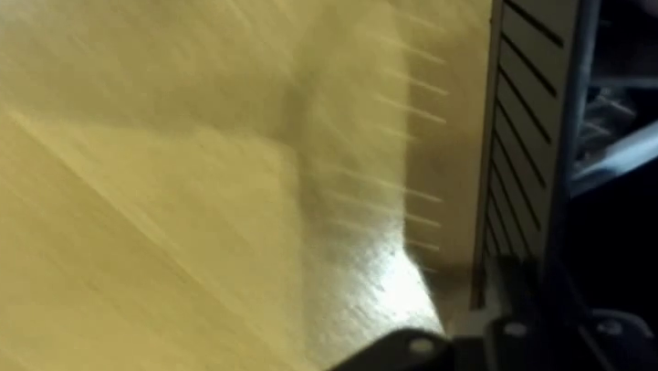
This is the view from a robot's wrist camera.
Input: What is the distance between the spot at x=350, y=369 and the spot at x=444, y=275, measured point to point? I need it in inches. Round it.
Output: 6 in
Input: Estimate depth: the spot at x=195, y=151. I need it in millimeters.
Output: 236 mm
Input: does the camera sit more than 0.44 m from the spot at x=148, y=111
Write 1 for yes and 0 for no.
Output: 0
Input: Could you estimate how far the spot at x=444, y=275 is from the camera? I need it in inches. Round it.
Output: 10 in
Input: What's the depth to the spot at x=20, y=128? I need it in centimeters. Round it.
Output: 23 cm
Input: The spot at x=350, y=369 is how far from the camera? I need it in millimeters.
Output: 112 mm
